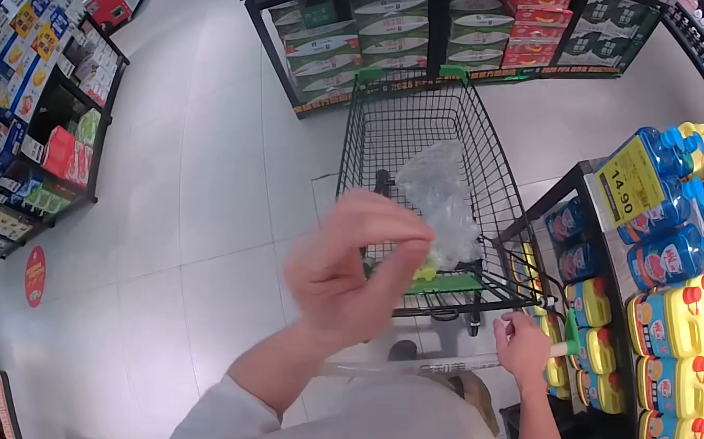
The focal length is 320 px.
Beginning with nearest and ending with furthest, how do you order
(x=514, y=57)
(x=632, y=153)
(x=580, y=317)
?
1. (x=632, y=153)
2. (x=580, y=317)
3. (x=514, y=57)

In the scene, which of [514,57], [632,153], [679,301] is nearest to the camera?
[679,301]

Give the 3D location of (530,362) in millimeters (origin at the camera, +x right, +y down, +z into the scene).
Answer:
(290, 234, 430)

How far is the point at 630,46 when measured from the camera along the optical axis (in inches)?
52.70

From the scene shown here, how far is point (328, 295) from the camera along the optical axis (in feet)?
0.629

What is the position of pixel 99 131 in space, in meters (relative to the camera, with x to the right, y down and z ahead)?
(-2.296, -0.817, 2.156)

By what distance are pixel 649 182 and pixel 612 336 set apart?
483 mm

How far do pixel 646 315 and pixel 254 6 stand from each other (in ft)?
5.192

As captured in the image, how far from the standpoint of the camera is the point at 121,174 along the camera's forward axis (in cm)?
206.6

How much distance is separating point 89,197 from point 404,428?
288.7 cm

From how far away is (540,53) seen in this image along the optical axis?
58.90 inches

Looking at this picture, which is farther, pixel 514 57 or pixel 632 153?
pixel 514 57

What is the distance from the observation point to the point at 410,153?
45.67 inches

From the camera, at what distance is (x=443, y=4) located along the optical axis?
1.225 meters

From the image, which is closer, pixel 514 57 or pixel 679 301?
pixel 679 301

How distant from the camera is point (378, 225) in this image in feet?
0.574

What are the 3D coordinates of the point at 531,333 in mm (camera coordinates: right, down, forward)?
(297, 190, 451)

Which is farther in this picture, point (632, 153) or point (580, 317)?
point (580, 317)

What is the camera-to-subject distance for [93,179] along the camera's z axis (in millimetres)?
2055

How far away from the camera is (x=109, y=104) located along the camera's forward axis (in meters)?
2.263

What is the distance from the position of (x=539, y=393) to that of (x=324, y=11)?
162.7 cm

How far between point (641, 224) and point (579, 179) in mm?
214

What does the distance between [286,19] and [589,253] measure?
192.8cm
